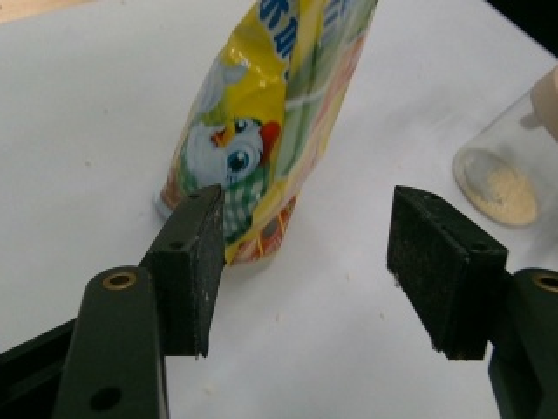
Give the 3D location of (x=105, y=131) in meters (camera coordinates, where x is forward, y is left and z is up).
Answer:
(0.222, 0.103, 0.046)

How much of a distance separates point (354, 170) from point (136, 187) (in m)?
0.148

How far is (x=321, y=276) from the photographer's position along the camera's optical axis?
22.2 cm

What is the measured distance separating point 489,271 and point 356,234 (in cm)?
17.2

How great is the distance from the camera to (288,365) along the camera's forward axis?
19.2 cm

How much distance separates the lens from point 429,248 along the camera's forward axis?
86mm

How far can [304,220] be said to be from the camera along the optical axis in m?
0.237

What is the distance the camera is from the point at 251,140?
14.9cm

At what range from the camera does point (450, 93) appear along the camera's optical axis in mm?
359

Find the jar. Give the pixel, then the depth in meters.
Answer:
[546,149], 0.238 meters

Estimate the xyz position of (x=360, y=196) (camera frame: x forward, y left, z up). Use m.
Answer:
(0.262, -0.056, 0.009)

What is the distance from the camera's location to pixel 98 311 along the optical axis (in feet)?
0.206

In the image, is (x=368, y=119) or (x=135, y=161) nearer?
(x=135, y=161)

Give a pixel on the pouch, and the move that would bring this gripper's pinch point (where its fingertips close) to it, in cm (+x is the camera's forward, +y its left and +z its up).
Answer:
(276, 131), offset (3.7, 0.8, 3.2)

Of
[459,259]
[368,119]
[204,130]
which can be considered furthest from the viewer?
[368,119]

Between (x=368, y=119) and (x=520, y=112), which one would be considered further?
(x=368, y=119)

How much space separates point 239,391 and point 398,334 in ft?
0.323

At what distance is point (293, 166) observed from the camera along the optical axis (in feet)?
0.541

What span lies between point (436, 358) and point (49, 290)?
210 millimetres
